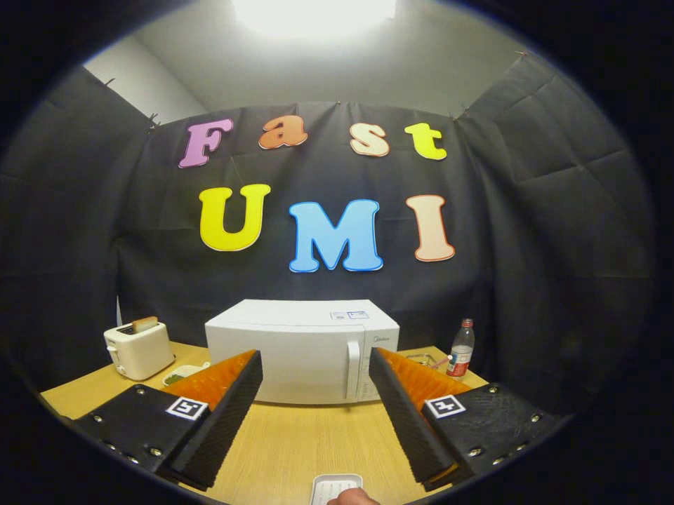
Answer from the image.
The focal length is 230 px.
> depth from camera for the surface at (371,125)
Measure in cm. A rough figure will do.
It's roughly 93 centimeters from the lens.
> Is the surface at (261,403) nearer the camera than the surface at (234,235) is?
yes
> Which of the surface at (136,306) and the surface at (341,426) is at the front, depth-wise?
The surface at (341,426) is nearer the lens.
> Tell me the distance from the viewpoint to the surface at (263,292). Measure in cm. A rough figure will do.
That's 80 centimeters.
> distance camera the surface at (475,340)
Measure in cm. A rough figure will do.
71 centimeters or so.
> Next, the distance between the surface at (341,426) and the surface at (234,235). Measure in cm. A rough figure will do.
It's about 79 centimeters.
> Taking depth into account, what's the distance between the surface at (263,292) and the surface at (136,306)? Measure in cm. A rough figure will do.
They're about 61 centimeters apart.
